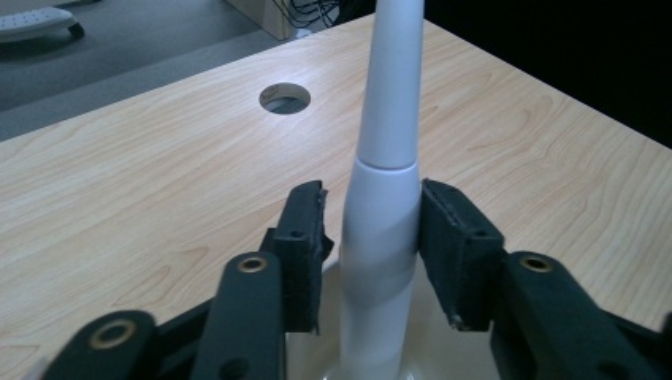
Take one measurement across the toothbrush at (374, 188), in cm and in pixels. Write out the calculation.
True size ≈ 1.9 cm
Edge pixels: (349, 187), (420, 192)
Size in the image = sqrt((420 - 349)^2 + (192 - 187)^2) = 71 px
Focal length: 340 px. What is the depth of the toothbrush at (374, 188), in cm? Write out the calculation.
Distance from the camera = focal length * true size / size in the image = 340 * 1.9 / 71 = 9.1 cm
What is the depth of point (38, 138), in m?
0.28
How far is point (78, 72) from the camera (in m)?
1.24
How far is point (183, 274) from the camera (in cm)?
21.5
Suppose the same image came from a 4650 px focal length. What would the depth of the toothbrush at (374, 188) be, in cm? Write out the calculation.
Distance from the camera = focal length * true size / size in the image = 4650 * 1.9 / 71 = 124.4 cm
